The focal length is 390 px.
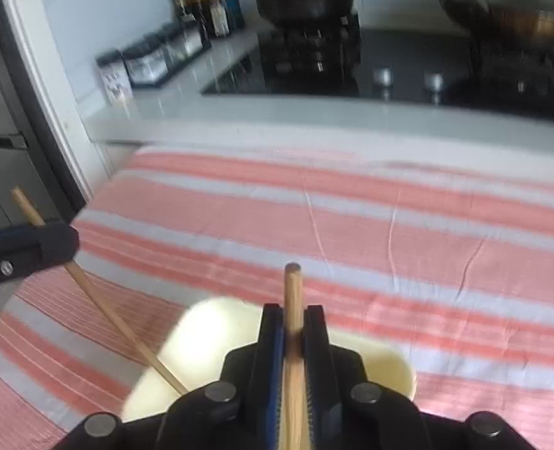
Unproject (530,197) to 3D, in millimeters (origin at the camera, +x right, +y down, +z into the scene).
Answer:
(354, -36, 462)

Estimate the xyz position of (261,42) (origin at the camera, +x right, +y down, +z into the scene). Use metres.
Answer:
(-0.036, -0.382, 0.759)

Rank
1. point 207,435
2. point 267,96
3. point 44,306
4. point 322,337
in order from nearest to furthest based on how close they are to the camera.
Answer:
point 207,435 < point 322,337 < point 44,306 < point 267,96

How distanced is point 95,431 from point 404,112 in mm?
593

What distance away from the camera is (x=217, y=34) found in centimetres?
97.5

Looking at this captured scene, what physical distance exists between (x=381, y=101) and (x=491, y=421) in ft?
1.954

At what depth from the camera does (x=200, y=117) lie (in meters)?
0.643

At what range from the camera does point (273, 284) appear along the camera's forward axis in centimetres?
43.4

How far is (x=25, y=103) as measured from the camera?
2.167 ft

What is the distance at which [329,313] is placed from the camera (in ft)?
1.297

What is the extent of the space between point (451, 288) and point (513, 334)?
0.088m

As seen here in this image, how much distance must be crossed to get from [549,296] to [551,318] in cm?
3.1

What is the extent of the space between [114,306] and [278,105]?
409 mm

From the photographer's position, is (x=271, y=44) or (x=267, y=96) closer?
(x=267, y=96)

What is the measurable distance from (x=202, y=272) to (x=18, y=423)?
0.298 meters

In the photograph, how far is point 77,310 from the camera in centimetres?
43.9

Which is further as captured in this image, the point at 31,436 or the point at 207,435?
the point at 31,436

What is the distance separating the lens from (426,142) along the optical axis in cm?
51.3

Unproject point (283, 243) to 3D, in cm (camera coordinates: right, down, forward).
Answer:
(0.8, 2.3, 47.7)

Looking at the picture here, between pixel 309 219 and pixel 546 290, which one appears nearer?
pixel 546 290

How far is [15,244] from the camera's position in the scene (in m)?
0.148

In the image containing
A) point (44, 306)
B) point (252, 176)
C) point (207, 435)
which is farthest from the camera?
point (252, 176)

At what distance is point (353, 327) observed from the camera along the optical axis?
0.379 m
